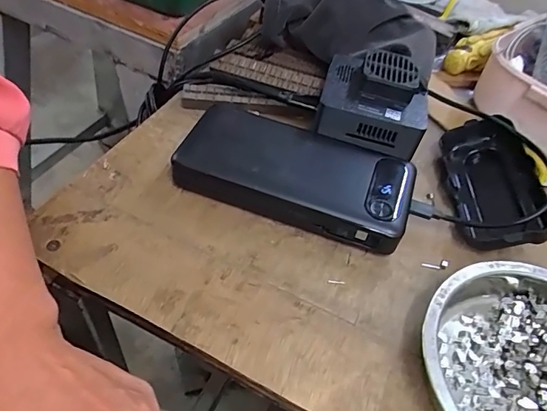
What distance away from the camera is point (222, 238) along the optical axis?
27.8cm

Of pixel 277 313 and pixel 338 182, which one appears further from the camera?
pixel 338 182

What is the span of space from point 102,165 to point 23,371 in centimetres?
16.0

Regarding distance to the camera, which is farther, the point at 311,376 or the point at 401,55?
the point at 401,55

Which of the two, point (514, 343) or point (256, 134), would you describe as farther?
point (256, 134)

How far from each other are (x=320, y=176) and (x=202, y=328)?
0.120m

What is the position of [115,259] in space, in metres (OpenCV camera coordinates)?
(-0.092, 0.032, 0.261)

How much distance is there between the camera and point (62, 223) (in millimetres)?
274

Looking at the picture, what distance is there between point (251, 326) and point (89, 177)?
0.153 metres

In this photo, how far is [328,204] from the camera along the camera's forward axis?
27.4cm

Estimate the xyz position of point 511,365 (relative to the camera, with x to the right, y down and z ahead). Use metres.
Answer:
(0.127, 0.085, 0.239)

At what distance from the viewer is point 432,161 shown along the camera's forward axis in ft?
1.132

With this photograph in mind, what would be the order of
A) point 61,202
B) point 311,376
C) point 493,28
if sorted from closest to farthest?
point 311,376
point 61,202
point 493,28

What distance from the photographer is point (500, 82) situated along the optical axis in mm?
351

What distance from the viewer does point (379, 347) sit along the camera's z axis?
24.3 cm

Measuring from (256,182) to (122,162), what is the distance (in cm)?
10.1

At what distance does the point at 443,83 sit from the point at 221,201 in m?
0.244

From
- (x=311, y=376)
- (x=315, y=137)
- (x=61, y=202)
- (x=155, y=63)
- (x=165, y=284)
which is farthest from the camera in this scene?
(x=155, y=63)

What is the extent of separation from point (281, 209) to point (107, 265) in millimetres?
108

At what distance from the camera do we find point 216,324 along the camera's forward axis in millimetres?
241

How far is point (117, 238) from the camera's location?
272 millimetres

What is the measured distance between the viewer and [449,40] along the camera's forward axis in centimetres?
42.1

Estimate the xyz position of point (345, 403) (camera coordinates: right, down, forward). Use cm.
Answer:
(3.6, 9.8, 22.2)
